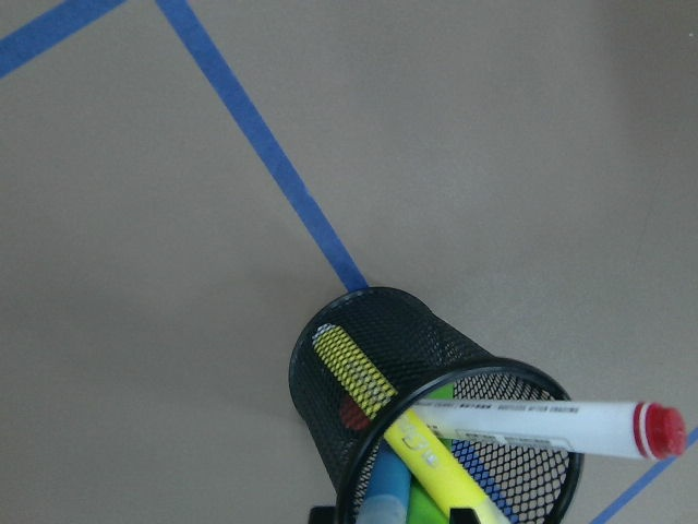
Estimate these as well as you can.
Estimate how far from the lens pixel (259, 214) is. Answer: 21.9 cm from the camera.
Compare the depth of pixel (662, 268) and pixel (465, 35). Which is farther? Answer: Pixel (662, 268) is farther.
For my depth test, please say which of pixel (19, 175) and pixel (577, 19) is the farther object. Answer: Pixel (577, 19), it's more distant.
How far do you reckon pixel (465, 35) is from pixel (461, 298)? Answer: About 12.7 cm, straight-line.
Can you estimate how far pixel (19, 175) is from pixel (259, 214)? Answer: Somewhere around 9.1 cm.
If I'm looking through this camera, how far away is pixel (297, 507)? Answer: I'd estimate 25.8 cm.
